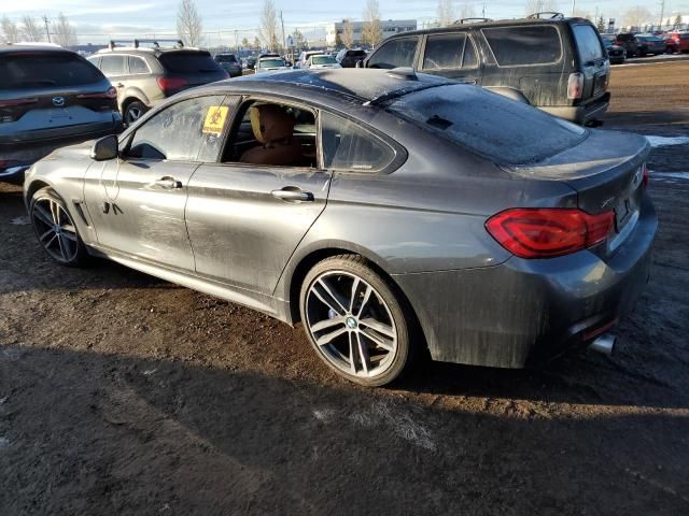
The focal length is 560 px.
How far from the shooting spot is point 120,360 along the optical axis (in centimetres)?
341

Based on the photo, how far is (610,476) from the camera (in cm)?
234

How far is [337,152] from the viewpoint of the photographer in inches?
118

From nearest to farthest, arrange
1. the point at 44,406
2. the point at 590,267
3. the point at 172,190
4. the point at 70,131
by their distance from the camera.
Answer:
the point at 590,267
the point at 44,406
the point at 172,190
the point at 70,131

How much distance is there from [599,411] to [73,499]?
95.7 inches

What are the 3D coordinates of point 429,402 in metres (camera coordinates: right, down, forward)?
(0.44, 0.75, 2.90)

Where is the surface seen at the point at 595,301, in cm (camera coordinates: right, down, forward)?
(113, 20, 252)

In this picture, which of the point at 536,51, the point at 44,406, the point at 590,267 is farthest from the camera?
the point at 536,51

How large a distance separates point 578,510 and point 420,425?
2.58 ft

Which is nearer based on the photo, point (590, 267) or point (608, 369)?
point (590, 267)

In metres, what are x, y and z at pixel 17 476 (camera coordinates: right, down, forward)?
(-1.45, 0.97, 2.50)

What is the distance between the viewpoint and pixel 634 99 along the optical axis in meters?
14.8

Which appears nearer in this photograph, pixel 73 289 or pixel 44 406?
pixel 44 406

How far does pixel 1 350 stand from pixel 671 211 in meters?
5.77

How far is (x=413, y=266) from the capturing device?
8.64ft

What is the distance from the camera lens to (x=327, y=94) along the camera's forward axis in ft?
10.2

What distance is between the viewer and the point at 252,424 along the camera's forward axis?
279 cm

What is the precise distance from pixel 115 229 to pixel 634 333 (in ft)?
11.8

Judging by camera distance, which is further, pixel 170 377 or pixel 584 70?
pixel 584 70

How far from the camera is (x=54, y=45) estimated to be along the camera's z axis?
7148mm

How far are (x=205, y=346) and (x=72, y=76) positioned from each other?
5.14 metres

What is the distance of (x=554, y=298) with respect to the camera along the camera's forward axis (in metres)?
2.42

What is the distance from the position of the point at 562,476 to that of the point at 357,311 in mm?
1223
